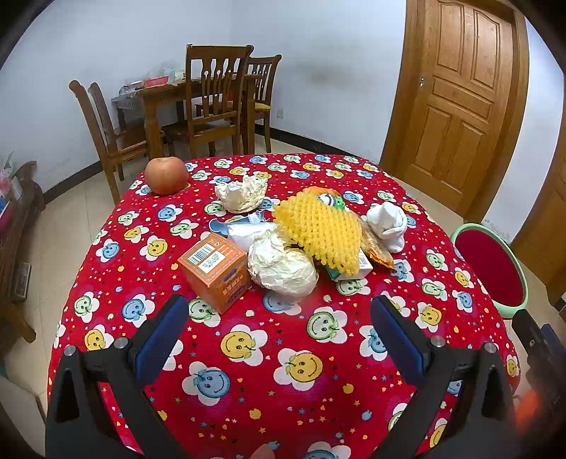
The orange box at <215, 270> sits 161 mm from the camera.
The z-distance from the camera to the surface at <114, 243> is 233 mm.
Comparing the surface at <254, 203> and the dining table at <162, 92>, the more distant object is the dining table at <162, 92>.
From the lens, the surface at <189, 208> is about 303 mm away.
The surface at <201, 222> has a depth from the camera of 277 mm.
